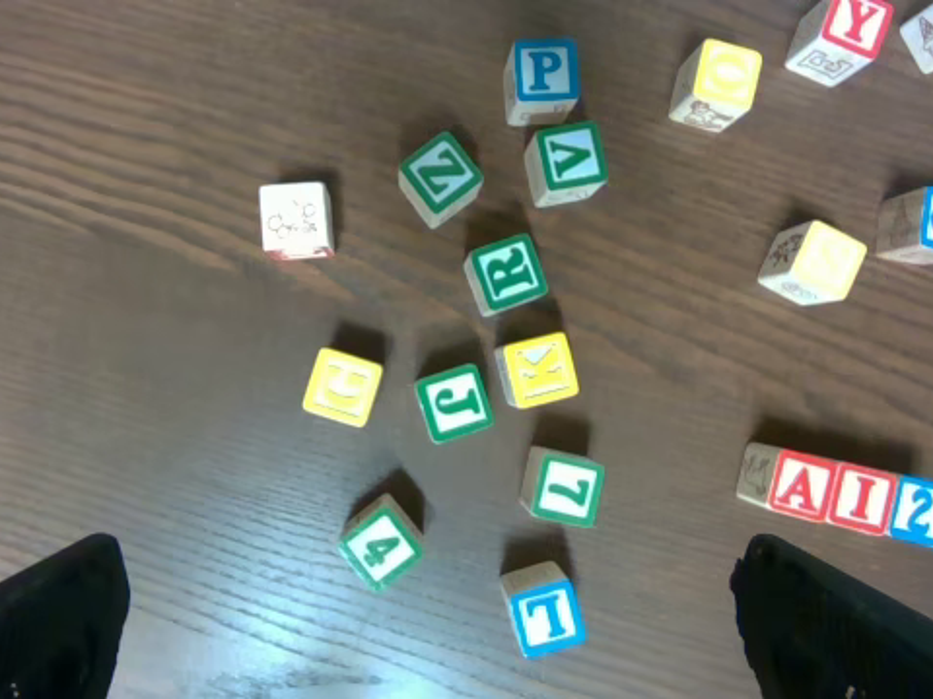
How much approach distance remains between the fingertips and the block at (801,484)? (in centimetres)
16.8 cm
Does the end effector have to travel left to line up with the block at (801,484)?
No
